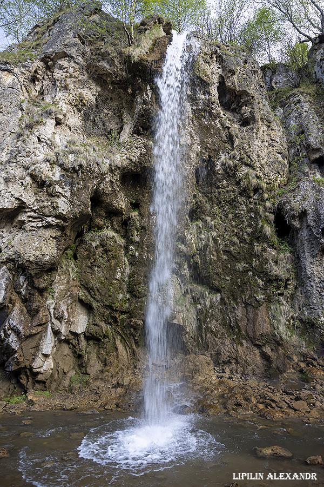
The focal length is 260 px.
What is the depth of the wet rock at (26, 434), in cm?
554.7
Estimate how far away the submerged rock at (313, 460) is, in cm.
451.2
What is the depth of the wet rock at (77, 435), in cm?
557.0
